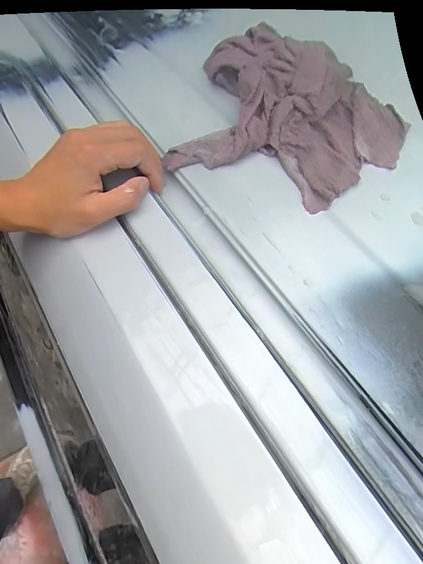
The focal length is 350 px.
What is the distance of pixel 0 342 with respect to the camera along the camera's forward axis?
0.834 m

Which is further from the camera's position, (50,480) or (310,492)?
(50,480)

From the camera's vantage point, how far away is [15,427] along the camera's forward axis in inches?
78.01

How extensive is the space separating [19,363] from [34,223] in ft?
1.960

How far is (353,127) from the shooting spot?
32.0 cm

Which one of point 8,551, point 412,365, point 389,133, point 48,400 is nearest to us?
point 412,365

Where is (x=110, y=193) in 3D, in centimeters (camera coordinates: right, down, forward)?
(-8.0, -7.1, 27.7)

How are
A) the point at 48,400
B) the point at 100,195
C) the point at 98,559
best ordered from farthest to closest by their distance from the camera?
the point at 48,400, the point at 98,559, the point at 100,195

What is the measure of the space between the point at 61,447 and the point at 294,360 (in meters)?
0.622

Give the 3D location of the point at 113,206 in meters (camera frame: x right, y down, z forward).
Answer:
(-0.079, -0.061, 0.280)

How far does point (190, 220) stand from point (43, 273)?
0.152m

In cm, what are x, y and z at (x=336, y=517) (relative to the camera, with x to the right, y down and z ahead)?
(7.1, 13.4, 19.6)

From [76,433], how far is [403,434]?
642 mm

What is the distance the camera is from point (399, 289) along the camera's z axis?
248 mm

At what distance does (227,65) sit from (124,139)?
0.148 m

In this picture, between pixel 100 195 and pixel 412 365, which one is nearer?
pixel 412 365

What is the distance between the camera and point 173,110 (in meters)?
0.564

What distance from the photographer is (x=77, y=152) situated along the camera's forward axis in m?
0.267

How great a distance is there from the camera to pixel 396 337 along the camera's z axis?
232mm

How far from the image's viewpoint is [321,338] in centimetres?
24.9

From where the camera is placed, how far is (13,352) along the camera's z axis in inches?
30.69

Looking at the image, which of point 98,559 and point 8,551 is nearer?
point 98,559

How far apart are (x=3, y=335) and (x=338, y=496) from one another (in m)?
0.858
